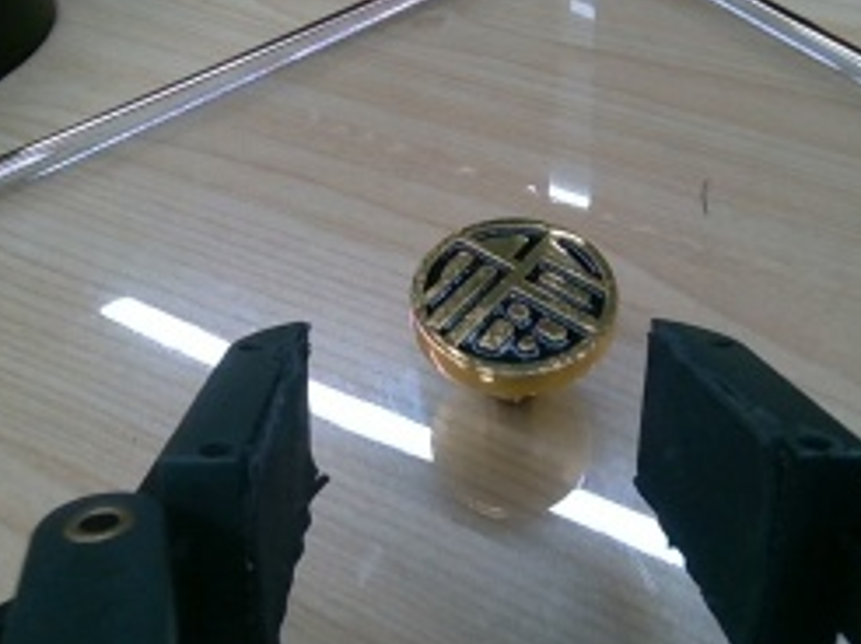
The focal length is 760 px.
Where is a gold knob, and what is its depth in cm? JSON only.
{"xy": [512, 299], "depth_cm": 12.0}
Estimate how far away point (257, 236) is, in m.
0.17
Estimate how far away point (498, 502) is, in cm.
13.0
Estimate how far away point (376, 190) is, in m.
0.18
